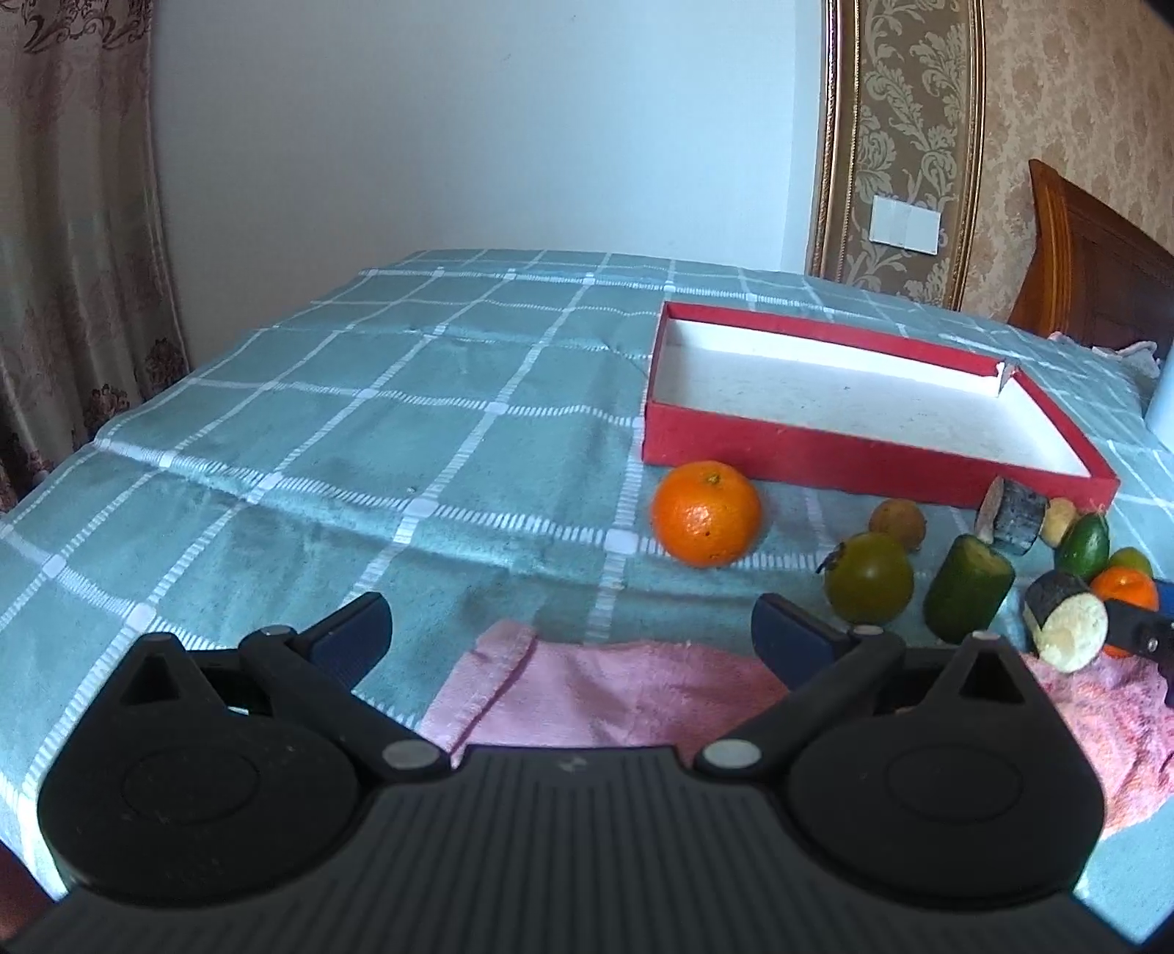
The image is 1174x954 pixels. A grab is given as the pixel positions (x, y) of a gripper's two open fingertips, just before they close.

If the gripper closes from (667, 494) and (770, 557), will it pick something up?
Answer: Yes

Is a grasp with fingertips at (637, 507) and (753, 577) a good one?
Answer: Yes

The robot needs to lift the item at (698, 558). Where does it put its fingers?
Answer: [[623, 517], [781, 549]]

